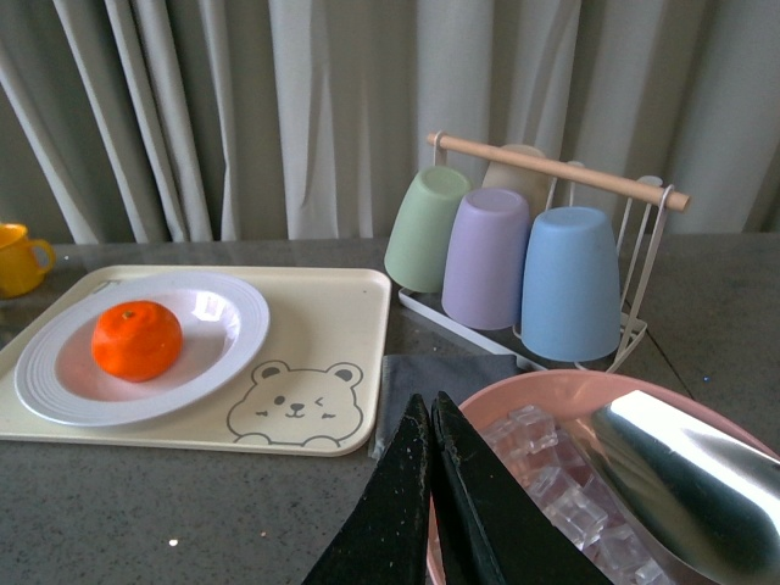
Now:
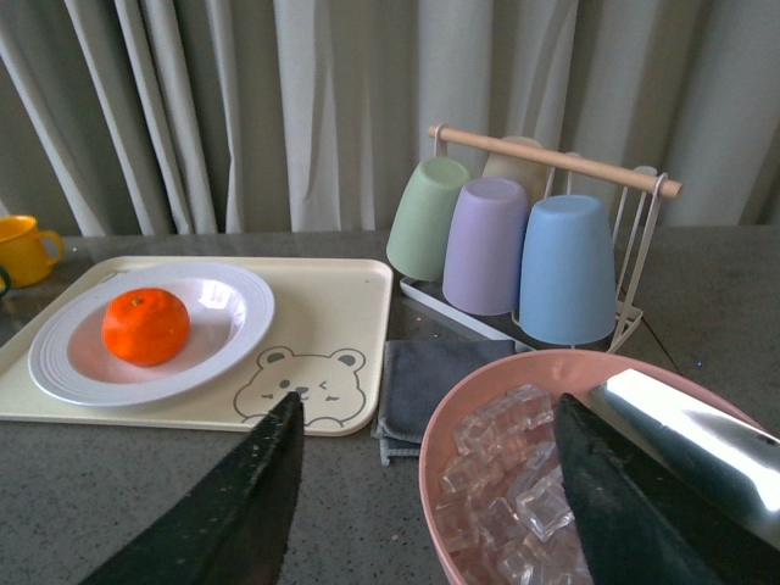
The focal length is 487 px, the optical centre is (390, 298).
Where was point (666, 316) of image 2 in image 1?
[670, 327]
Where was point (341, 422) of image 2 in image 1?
[338, 441]
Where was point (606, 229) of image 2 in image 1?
[611, 243]
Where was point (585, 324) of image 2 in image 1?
[589, 341]
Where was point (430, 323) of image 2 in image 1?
[430, 335]
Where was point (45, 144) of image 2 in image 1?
[36, 150]
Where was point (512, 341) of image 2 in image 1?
[513, 356]
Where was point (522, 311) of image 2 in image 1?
[524, 325]
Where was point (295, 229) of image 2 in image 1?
[292, 237]
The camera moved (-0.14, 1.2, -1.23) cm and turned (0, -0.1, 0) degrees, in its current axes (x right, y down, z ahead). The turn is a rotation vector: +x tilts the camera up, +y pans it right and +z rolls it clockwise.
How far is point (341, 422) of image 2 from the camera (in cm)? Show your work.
Match in image 1: (338, 441)
Lens distortion: small
Without the rotation = (338, 441) rotated by (0, 0.1, 0) degrees = (339, 441)
Parallax in y = 441 − 422 = 19 px
Pixels from centre = 441 − 298 = 143 px
Depth = (focal length × move down − pixels from centre × move ahead) / parallax = (487 × 1.2 − 143 × (-1.23)) / 19 = (584.4 − (-175.89)) / 19 = 760.29 / 19 = 40.0 cm
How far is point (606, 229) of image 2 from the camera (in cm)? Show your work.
Match in image 1: (611, 243)
Lens distortion: small
Without the rotation = (611, 243) rotated by (0, 0.1, 0) degrees = (612, 243)
Parallax in y = 243 − 229 = 14 px
Pixels from centre = 243 − 298 = -55 px
Depth = (focal length × move down − pixels from centre × move ahead) / parallax = (487 × 1.2 − (-55) × (-1.23)) / 14 = (584.4 − 67.65) / 14 = 516.75 / 14 = 36.9 cm
